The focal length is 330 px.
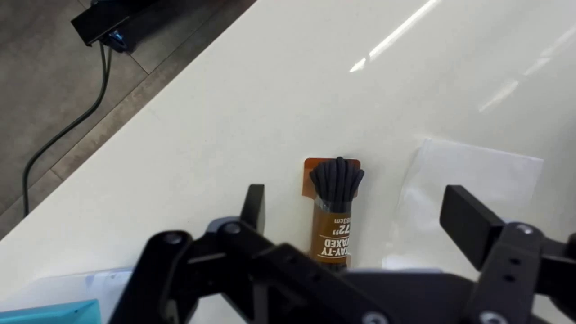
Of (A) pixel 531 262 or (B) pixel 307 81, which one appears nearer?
(A) pixel 531 262

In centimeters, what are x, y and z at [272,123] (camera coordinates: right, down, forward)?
(-1.5, -3.3, 26.8)

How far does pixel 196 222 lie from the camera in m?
0.280

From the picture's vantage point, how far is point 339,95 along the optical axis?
26.7 cm

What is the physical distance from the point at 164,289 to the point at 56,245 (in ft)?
0.832

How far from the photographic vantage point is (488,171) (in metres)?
0.287

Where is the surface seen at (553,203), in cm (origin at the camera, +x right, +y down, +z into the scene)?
(23.6, 3.6, 29.6)

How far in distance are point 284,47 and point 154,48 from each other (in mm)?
976

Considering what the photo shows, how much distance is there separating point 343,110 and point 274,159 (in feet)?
0.228

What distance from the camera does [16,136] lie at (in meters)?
1.107

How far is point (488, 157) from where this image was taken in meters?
0.284

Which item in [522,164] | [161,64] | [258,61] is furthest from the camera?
[161,64]

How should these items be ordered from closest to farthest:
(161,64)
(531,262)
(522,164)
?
(531,262), (522,164), (161,64)

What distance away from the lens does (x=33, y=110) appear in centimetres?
109.2

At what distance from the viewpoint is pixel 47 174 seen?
3.752 feet

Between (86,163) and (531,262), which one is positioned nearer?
(531,262)

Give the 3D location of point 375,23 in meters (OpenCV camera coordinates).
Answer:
(0.066, -0.109, 0.258)

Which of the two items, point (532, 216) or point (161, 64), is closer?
point (532, 216)

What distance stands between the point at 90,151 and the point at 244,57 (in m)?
1.097

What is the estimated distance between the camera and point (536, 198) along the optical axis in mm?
295

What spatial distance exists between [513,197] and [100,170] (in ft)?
1.155

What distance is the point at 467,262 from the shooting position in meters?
0.301
